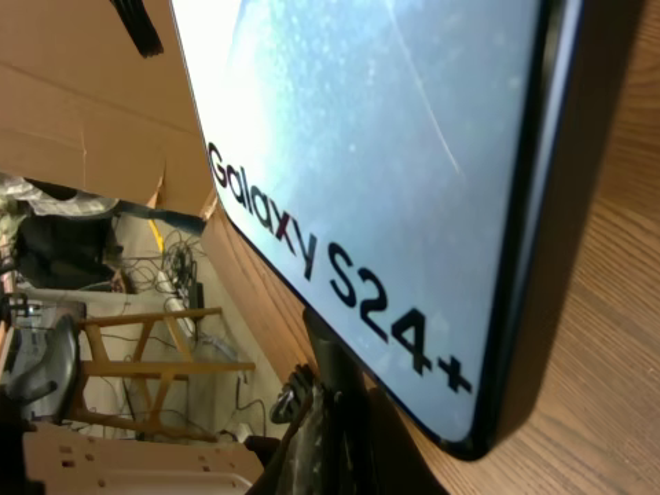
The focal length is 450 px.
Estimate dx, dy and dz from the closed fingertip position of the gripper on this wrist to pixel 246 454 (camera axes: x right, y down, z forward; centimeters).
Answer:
(-8.1, 15.4, 31.6)

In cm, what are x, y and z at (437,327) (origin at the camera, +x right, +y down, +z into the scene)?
(1.1, 0.8, 4.4)

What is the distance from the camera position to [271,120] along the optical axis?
62 mm

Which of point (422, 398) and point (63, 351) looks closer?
point (422, 398)

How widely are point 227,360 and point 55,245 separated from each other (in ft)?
7.012

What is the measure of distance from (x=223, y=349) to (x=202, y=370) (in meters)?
0.286

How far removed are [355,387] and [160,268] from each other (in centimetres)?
323.5

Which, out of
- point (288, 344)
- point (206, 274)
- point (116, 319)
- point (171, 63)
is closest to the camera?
point (288, 344)

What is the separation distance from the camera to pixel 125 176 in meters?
0.771

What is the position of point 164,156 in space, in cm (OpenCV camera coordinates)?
(-28.3, -15.7, 78.3)

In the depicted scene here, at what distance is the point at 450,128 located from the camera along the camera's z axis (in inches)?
1.41

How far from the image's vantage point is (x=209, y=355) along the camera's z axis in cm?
246.0

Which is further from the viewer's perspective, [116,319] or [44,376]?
[116,319]

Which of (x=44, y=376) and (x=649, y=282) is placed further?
(x=44, y=376)

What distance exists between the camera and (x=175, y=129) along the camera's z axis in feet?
2.519

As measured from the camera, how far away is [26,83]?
633 mm

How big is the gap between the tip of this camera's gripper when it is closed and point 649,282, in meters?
0.339

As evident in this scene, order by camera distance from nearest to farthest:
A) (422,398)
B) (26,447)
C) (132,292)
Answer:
1. (422,398)
2. (26,447)
3. (132,292)

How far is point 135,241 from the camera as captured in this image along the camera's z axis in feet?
11.597

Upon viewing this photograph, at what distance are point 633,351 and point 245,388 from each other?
1980 mm

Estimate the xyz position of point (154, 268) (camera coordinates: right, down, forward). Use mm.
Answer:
(-1207, 147, 3169)

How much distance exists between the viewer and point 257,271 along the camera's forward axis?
74.1 cm

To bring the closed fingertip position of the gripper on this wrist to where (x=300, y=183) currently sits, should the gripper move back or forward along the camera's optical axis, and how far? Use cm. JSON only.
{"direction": "back", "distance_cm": 3.4}

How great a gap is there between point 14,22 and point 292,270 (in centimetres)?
71.1

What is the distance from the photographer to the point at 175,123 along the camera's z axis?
76.0 cm

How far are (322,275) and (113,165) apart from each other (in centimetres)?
78.5

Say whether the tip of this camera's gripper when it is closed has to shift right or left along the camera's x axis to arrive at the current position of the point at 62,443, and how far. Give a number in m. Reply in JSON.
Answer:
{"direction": "left", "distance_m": 0.178}
